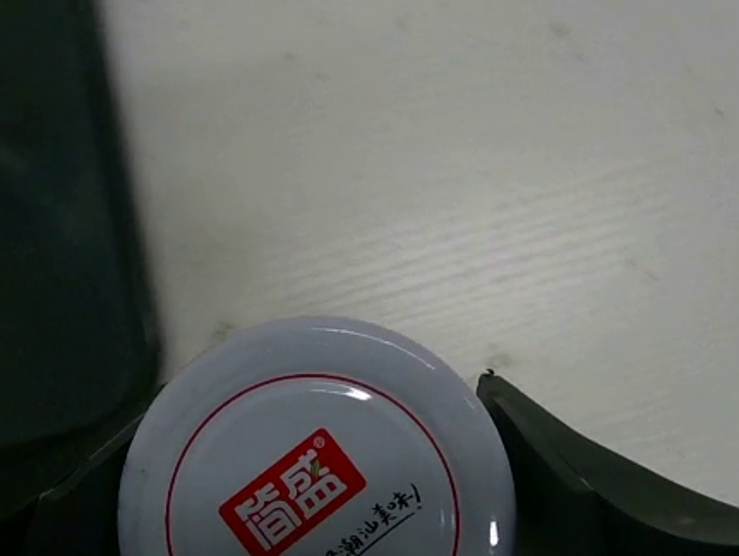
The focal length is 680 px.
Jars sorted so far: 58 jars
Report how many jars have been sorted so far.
So far, 58 jars have been sorted.
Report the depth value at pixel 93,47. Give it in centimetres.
About 23.9 centimetres.
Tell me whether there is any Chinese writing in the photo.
Yes, there is.
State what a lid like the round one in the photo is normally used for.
It is used to close a jar or container and keep its contents sealed.
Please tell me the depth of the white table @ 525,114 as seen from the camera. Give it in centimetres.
About 25.5 centimetres.
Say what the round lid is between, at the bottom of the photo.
Two dark gripper fingers
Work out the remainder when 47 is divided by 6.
The remainder is 5.
